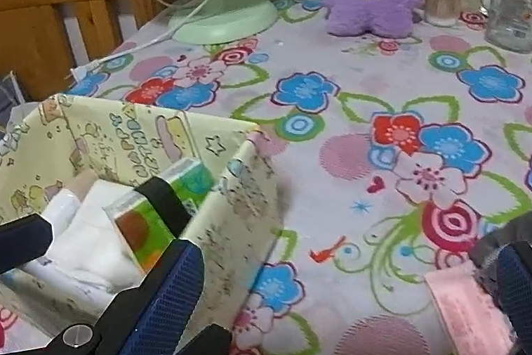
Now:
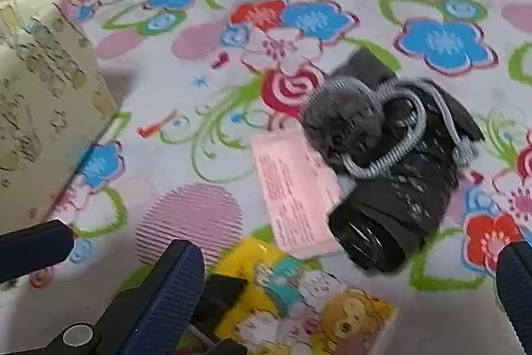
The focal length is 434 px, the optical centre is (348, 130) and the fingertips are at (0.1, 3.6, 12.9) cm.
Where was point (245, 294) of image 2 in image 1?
out of view
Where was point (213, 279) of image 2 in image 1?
out of view
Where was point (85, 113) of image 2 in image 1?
[265, 239]
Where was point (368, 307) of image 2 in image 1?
out of view
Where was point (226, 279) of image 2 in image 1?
out of view
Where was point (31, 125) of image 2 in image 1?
[232, 263]
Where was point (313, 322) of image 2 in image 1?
out of view
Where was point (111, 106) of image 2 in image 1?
[277, 225]
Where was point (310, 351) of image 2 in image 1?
out of view
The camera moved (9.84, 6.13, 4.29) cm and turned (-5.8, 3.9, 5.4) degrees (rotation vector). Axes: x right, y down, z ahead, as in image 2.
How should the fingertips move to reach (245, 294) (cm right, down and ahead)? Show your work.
Match in image 1: out of view, so can't triangulate
Depth by eye ≈ 15.8 cm
Right of the camera ≈ -4.0 cm
Down from the camera ≈ 6.4 cm
Offset = (right, down, depth) - fingertips = (-4.0, 6.4, 15.8) - (0.1, 3.6, 12.9) = (-4.1, 2.8, 2.9) cm
Between the fingers? no
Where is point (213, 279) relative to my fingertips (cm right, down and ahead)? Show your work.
Match in image 1: out of view, so can't triangulate
Depth by eye ≈ 16.4 cm
Right of the camera ≈ -5.5 cm
Down from the camera ≈ 6.1 cm
Offset = (right, down, depth) - fingertips = (-5.5, 6.1, 16.4) - (0.1, 3.6, 12.9) = (-5.6, 2.5, 3.5) cm
Between the fingers? no
